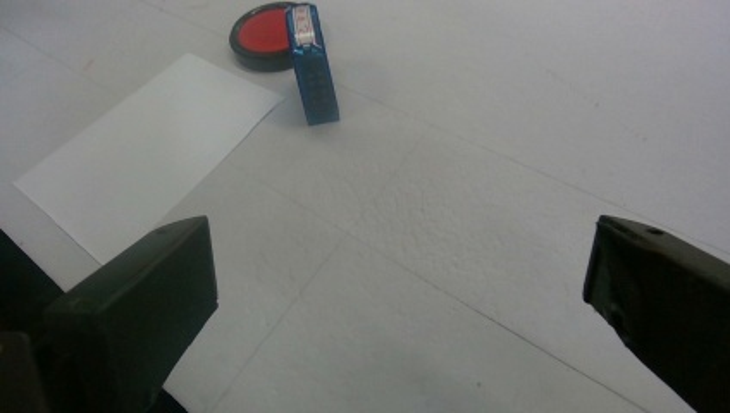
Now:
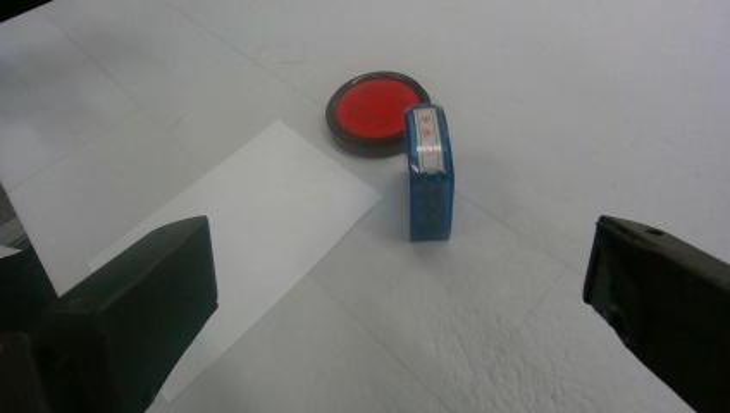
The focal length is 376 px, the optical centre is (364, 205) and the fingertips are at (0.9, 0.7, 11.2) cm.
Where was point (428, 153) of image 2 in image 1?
[305, 38]
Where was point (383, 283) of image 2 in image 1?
[287, 157]
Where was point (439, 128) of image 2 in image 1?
[312, 16]
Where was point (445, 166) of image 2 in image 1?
[317, 41]
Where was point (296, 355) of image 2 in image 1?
[218, 217]
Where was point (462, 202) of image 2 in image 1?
[349, 93]
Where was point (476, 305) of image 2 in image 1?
[362, 161]
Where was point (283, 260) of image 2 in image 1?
[200, 154]
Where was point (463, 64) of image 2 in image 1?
out of view
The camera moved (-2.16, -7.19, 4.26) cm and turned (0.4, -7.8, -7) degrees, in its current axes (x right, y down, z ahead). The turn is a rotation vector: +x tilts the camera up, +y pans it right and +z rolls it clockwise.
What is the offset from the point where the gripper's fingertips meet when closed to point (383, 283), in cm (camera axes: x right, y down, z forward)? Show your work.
Same point in image 1: (287, 157)
Lens distortion: small
Corrected for the turn = (287, 157) rotated by (-0.4, 7.8, 7) degrees = (345, 155)
Shift in y = 155 − 283 = -128 px
Pixels from centre = 155 − 205 = -50 px
Depth = (focal length × move down − pixels from centre × move ahead) / shift = (376 × (-7.19) − (-50) × 4.26) / (-128) = (-2703.44 − (-213)) / (-128) = -2490.44 / (-128) = 19.5 cm
Right of the camera = (x − centre x) × depth / focal length = (383 − 364) × 19.5 / 376 = 1.0 cm
Down from the camera = (y − centre y) × depth / focal length = (283 − 205) × 19.5 / 376 = 4.0 cm
From the fingertips = (right, down, depth) − fingertips = (1.0, 4.0, 19.5) − (0.9, 0.7, 11.2) = (0.1, 3.3, 8.3) cm
Would the fingertips close on that exact spot? no
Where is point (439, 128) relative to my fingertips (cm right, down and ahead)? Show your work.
Same point in image 1: (312, 16)
Lens distortion: small
Corrected for the turn = (312, 16) rotated by (-0.4, 7.8, 7) degrees = (386, 18)
Shift in y = 18 − 128 = -110 px
Pixels from centre = 18 − 205 = -187 px
Depth = (focal length × move down − pixels from centre × move ahead) / shift = (376 × (-7.19) − (-187) × 4.26) / (-110) = (-2703.44 − (-796.62)) / (-110) = -1906.82 / (-110) = 17.3 cm
Right of the camera = (x − centre x) × depth / focal length = (439 − 364) × 17.3 / 376 = 3.5 cm
Down from the camera = (y − centre y) × depth / focal length = (128 − 205) × 17.3 / 376 = -3.5 cm
From the fingertips = (right, down, depth) − fingertips = (3.5, -3.5, 17.3) − (0.9, 0.7, 11.2) = (2.6, -4.2, 6.1) cm
Would the fingertips close on that exact spot? no
